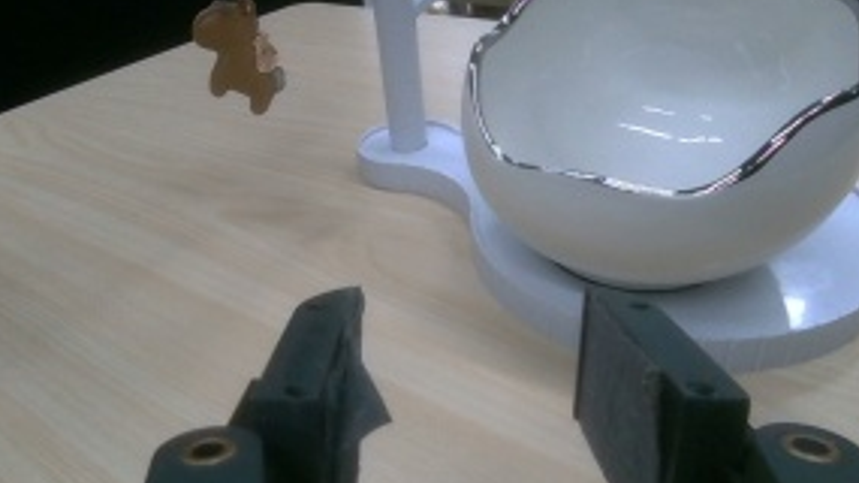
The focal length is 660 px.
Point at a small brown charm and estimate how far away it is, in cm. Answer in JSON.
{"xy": [224, 31], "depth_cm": 31.4}
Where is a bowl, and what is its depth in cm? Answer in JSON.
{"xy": [673, 98], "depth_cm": 26.8}
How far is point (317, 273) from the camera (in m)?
0.292
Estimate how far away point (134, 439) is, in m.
0.224
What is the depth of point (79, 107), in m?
0.492
